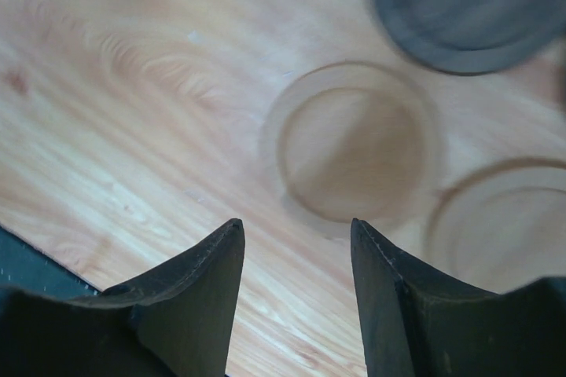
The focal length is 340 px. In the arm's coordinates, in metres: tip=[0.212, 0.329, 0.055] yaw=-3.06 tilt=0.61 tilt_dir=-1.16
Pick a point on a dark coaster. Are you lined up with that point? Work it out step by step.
Dark coaster: at (468, 37)
Spot straight below the gripper: (304, 196)
Offset right in the image ≈ 0.073 m
Offset up in the image ≈ 0.078 m
Image right, in the arm's axes = (cos(yaw), sin(yaw)) = (cos(-3.06), sin(-3.06)) = (-0.997, -0.082)
Image up, in the arm's axes = (-sin(yaw), cos(yaw)) = (0.082, -0.997)
Move = offset right * image right + offset up * image up = 0.073 * (-0.997, -0.082) + 0.078 * (0.082, -0.997) = (-0.066, -0.084) m
Target = tip + move = (0.212, 0.329) + (-0.066, -0.084) = (0.146, 0.245) m
Distance to move = sqrt((-0.066)^2 + (-0.084)^2) = 0.107 m
Lined up (within 0.02 m)? 0.107 >= 0.02, so no
